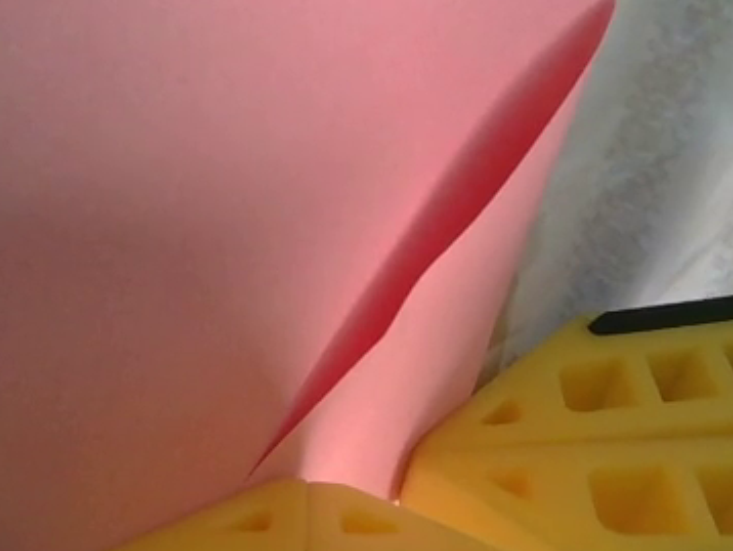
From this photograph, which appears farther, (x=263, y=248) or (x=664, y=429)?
(x=664, y=429)

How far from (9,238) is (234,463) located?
0.128 ft

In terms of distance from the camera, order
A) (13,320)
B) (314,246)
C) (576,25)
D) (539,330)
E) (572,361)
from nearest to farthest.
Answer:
1. (13,320)
2. (314,246)
3. (576,25)
4. (572,361)
5. (539,330)

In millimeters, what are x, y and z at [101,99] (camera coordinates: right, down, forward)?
(-17, -11, 50)

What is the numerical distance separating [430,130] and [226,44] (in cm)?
3.0

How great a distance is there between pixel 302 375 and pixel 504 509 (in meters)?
0.031

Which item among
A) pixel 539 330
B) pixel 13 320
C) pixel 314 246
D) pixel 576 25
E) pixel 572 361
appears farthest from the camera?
pixel 539 330

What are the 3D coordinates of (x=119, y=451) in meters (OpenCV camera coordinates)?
(-0.021, 0.015, 0.067)

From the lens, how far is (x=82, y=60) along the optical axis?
0.156 feet

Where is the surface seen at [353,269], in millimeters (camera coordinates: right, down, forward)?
(-1, -1, 80)

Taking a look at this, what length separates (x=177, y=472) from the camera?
0.245ft

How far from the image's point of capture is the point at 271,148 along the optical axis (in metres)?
0.063

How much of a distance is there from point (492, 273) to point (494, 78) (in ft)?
0.101

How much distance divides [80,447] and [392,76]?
0.134 feet

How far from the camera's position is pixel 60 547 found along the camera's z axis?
6.8cm

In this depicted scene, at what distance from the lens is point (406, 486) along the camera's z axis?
107 millimetres

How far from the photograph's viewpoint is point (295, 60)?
6.0cm

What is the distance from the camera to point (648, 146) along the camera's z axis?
139 millimetres

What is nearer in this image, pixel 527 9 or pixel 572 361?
pixel 527 9

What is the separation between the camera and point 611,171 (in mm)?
131

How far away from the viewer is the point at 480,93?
0.084m

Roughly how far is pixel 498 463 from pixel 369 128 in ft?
0.161

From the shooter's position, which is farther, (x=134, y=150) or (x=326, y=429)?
(x=326, y=429)
